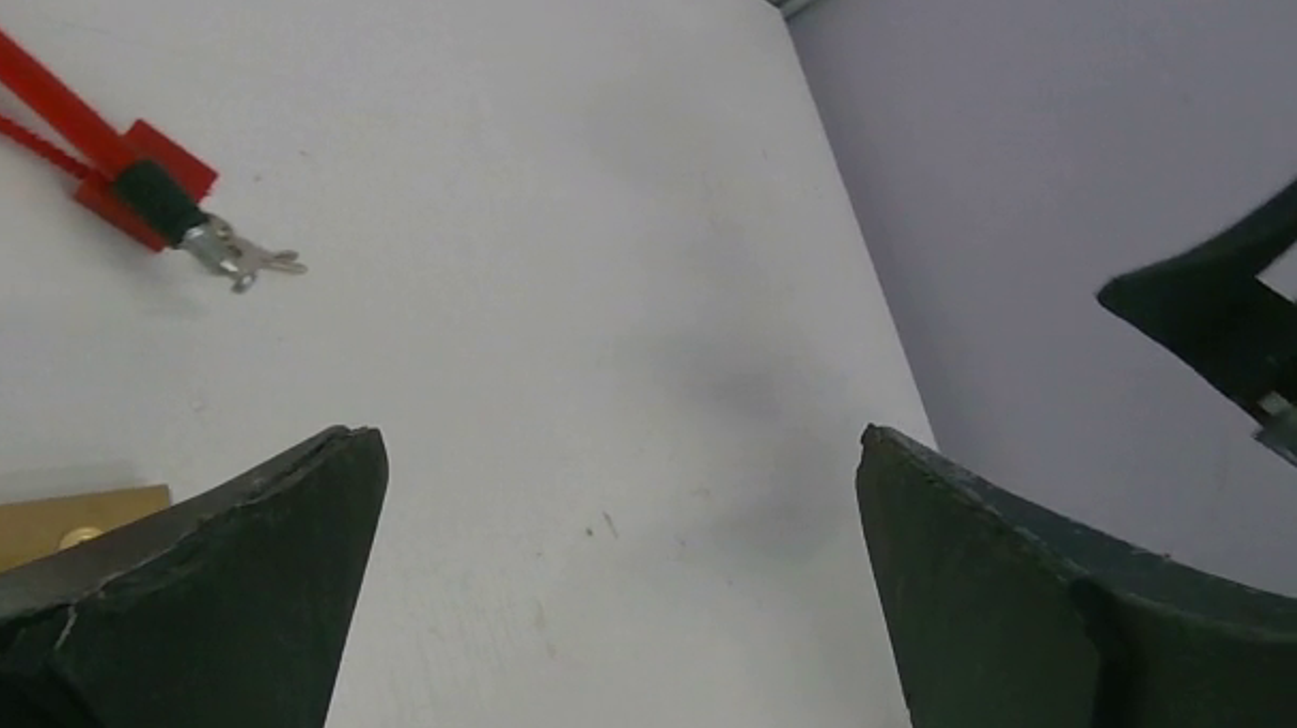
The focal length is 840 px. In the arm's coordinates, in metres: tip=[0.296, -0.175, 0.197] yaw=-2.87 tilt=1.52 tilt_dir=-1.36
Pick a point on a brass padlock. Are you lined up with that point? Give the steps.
Brass padlock: pixel (7, 536)
Where the gripper would land, going straight down: (178, 629)
Offset right in the picture ≈ -0.055 m
Offset up in the picture ≈ 0.009 m
Picture right, in the arm's axes = (cos(yaw), sin(yaw)) = (cos(-2.87), sin(-2.87)) = (-0.963, -0.268)
Picture up, in the arm's axes = (-sin(yaw), cos(yaw)) = (0.268, -0.963)
Move = offset right · picture right + offset up · picture up = -0.055 · (-0.963, -0.268) + 0.009 · (0.268, -0.963) = (0.055, 0.006) m
New position = tip + move = (0.296, -0.175) + (0.055, 0.006) = (0.351, -0.169) m
Length of the move = √(0.055² + 0.006²) = 0.055 m
Lined up (within 0.02 m)? 0.055 ≥ 0.02, so no
